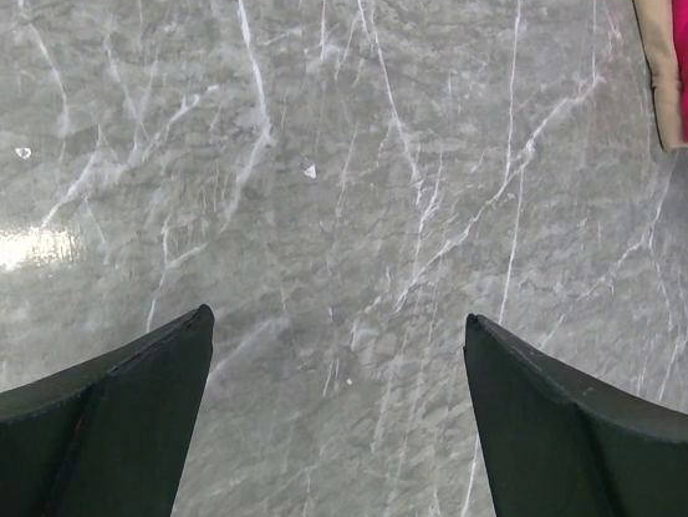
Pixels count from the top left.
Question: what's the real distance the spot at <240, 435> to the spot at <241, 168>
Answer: About 18.2 centimeters, straight-line.

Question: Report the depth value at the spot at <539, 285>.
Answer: It's roughly 46.6 centimeters from the lens.

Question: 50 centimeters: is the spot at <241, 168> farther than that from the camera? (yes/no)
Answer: no

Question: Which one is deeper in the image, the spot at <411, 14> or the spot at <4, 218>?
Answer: The spot at <411, 14> is deeper.

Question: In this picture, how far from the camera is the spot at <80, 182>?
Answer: About 29.2 centimeters from the camera.

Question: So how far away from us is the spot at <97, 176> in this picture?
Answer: The spot at <97, 176> sits about 29.6 centimeters away.

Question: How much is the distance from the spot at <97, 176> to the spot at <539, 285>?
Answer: Around 38.6 centimeters.

